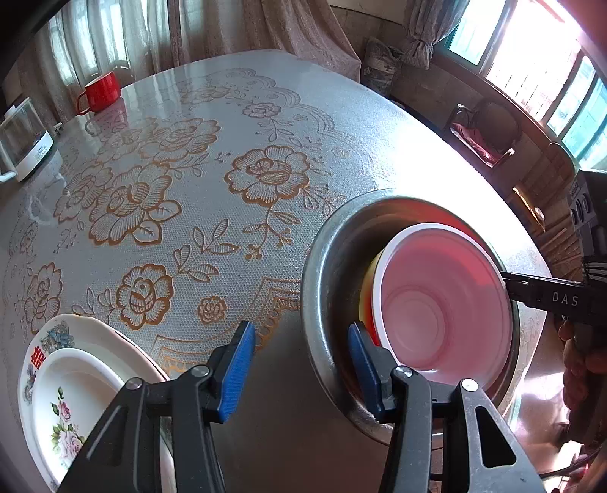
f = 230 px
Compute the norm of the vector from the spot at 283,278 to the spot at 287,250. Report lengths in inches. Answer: Approximately 0.9 in
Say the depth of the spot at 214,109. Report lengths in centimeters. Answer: Approximately 28.1 cm
